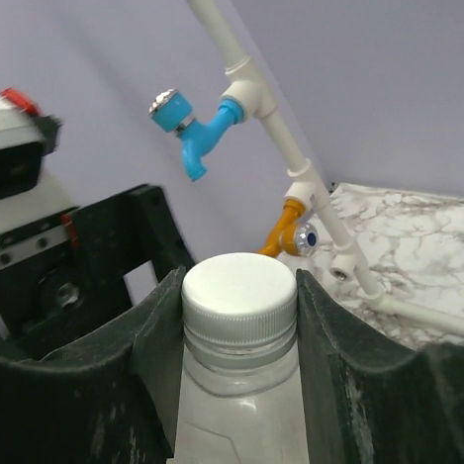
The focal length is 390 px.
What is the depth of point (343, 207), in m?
0.922
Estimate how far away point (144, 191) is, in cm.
24.2
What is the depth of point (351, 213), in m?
0.894
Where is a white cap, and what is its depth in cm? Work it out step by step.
Position in the image: (239, 296)
Edge pixels: (183, 303), (296, 303)
Apparent size = 296 - 183 = 113 px
True size ~ 3.6 cm
Distance from the camera = focal length * true size / apparent size = 390 * 3.6 / 113 = 12.4 cm
